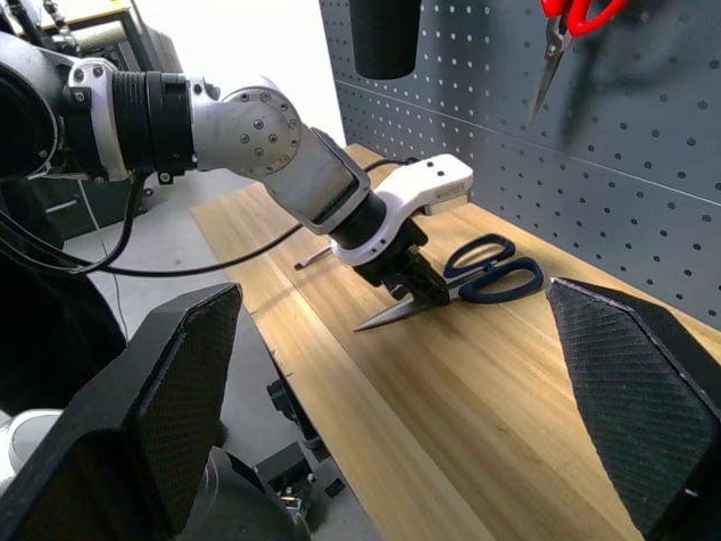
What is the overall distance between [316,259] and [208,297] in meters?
0.432

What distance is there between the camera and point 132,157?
26.7 centimetres

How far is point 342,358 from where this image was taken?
1.290 feet

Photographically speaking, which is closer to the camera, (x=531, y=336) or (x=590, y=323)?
(x=590, y=323)

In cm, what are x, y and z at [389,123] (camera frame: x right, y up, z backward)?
(4.1, 21.0, -63.8)

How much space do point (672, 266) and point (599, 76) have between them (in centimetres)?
15.8

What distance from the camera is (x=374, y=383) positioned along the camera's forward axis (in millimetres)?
365

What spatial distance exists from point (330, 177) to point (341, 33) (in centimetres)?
42.1

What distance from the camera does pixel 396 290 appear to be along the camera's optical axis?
1.356 ft

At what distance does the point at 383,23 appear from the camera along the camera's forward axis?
0.401 m

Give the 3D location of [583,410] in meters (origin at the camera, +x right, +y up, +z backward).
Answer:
(0.045, -0.028, -0.090)

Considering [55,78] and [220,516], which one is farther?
[220,516]

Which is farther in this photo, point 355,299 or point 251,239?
point 251,239

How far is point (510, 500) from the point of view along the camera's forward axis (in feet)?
0.901

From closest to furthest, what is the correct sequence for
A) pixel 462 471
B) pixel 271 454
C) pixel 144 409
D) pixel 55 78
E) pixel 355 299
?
pixel 144 409 → pixel 55 78 → pixel 462 471 → pixel 355 299 → pixel 271 454

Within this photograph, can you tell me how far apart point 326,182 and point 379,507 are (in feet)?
0.731

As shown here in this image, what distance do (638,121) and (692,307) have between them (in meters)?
0.153

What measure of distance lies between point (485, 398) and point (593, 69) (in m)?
0.258

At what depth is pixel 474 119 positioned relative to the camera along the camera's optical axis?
0.478m

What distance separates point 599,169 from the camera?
0.370m

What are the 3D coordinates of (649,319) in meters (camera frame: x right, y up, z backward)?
(0.048, -0.008, -0.074)

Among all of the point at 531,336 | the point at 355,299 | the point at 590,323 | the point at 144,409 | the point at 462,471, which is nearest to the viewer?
the point at 144,409

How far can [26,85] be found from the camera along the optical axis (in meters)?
0.213
